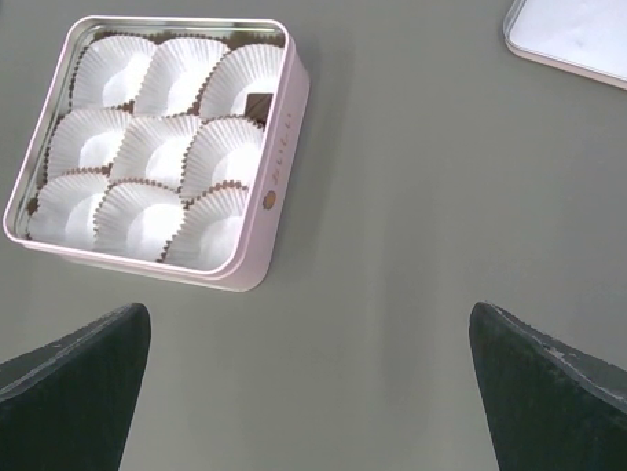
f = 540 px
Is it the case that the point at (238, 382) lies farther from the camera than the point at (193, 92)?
no

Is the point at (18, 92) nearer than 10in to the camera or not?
no

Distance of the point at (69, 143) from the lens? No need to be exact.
16in

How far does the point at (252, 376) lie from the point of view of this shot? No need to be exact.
14in

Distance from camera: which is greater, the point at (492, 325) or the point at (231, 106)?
the point at (231, 106)

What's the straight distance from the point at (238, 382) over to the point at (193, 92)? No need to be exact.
9in

